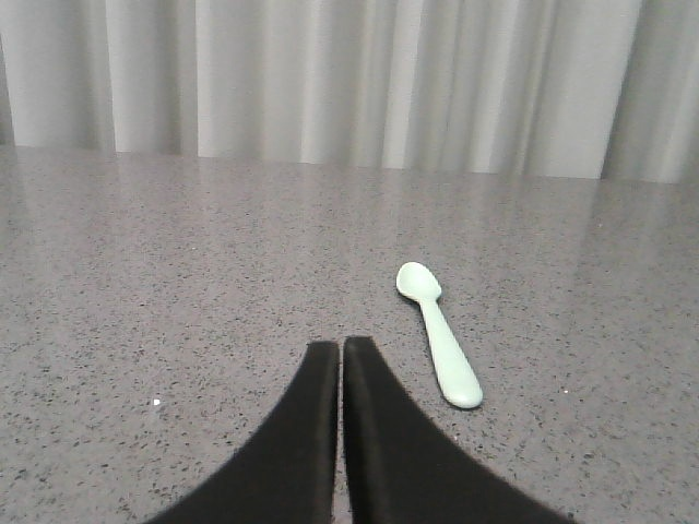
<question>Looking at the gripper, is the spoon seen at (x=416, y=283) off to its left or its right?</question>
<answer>Going by the photo, right.</answer>
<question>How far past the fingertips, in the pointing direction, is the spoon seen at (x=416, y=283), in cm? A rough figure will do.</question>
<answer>That'd be 26cm.</answer>
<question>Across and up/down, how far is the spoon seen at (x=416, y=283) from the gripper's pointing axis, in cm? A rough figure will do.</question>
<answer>The gripper should go 6cm to the right and 11cm down.</answer>
